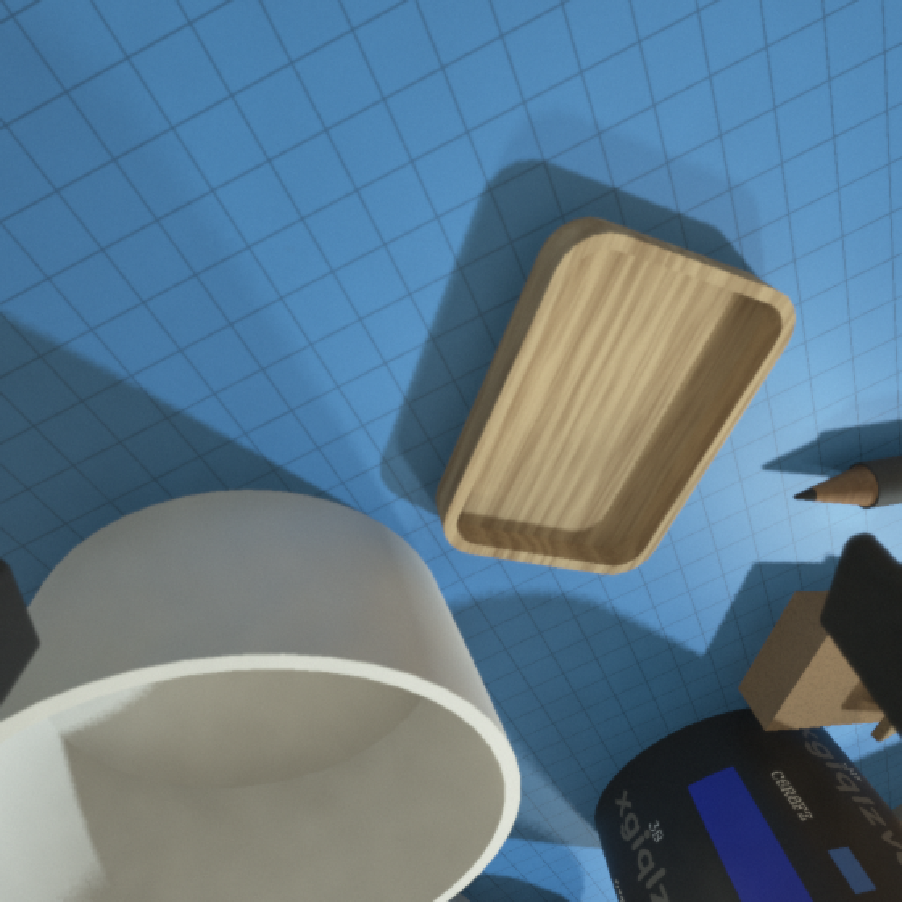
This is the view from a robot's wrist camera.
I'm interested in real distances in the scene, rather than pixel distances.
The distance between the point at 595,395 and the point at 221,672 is 13.5 cm.
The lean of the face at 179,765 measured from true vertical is 90 degrees.
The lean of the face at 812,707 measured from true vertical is 90 degrees.
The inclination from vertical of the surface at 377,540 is 7 degrees.
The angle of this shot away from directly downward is 36 degrees.
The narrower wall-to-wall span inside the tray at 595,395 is 6.1 cm.
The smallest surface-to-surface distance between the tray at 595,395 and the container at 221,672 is 1.2 cm.
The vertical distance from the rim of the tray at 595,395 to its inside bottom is 0.9 cm.
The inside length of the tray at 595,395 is 8.6 cm.
